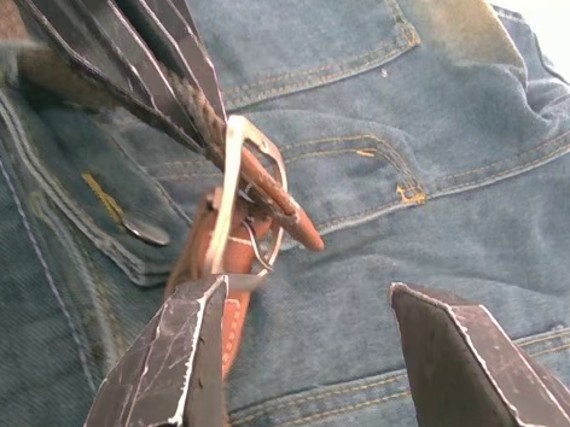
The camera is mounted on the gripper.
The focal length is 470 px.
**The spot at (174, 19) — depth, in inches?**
about 5.3 inches

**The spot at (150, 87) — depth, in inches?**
about 5.0 inches

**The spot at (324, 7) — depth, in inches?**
about 10.4 inches

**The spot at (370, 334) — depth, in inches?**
about 7.2 inches

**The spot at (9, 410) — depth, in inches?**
about 4.7 inches

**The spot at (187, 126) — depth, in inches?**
about 5.3 inches

